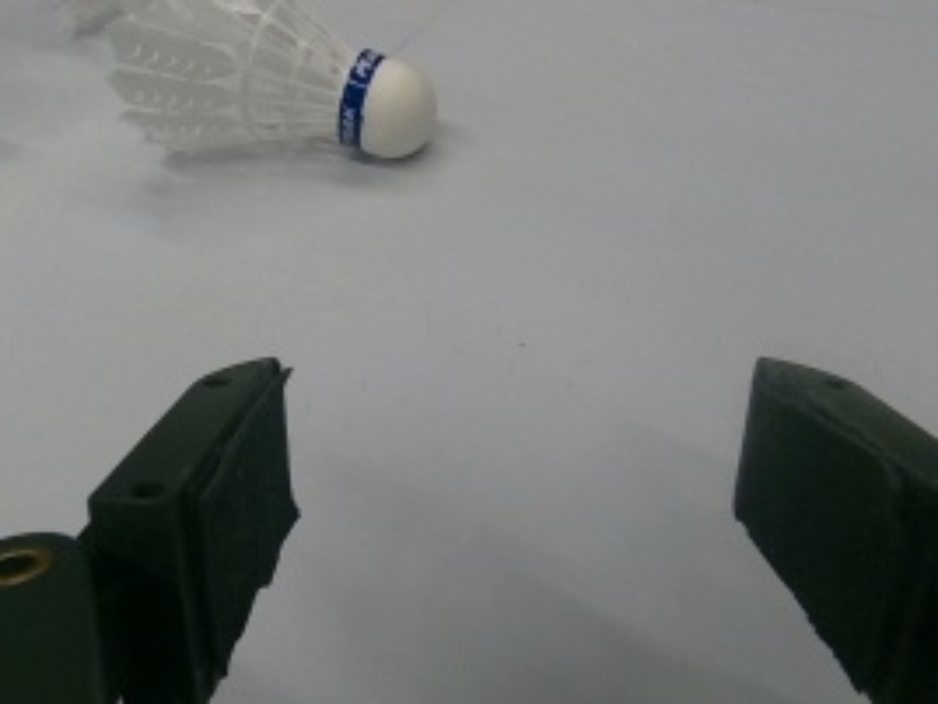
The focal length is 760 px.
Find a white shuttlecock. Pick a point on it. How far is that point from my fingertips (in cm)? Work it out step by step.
Where the fingertips would meet: pixel (514, 436), depth ~ 11.2 cm
White shuttlecock: pixel (236, 75), depth ~ 19.4 cm
Forward = object depth - fingertip depth = 19.4 - 11.2 = 8.2 cm
Right of the fingertips ~ -6.4 cm
Down from the fingertips ~ -8.7 cm
Straight-line distance = sqrt(forward**2 + right**2 + down**2) = sqrt(8.2**2 + (-6.4)**2 + (-8.7)**2) = 13.6 cm
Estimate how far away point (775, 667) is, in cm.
11.9
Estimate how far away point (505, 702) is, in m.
0.119
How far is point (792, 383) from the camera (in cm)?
9.1
